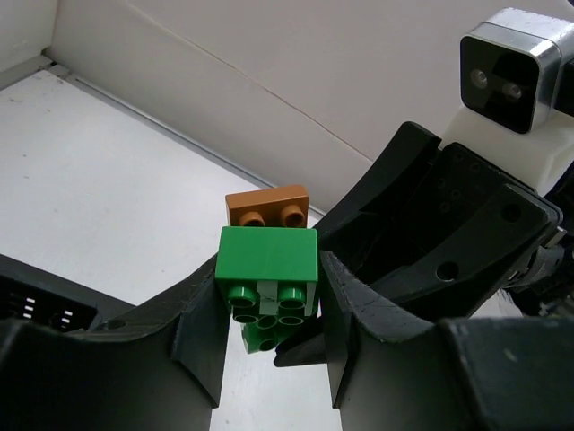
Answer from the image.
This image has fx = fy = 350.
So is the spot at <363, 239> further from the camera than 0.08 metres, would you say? yes
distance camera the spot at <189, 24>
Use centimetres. roughly 62.0 centimetres
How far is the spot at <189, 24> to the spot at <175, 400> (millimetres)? roughly 689 millimetres
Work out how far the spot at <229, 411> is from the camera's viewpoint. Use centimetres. roughly 40.5 centimetres
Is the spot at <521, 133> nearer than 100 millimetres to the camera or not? no
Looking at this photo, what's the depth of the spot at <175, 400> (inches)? roughly 2.8 inches
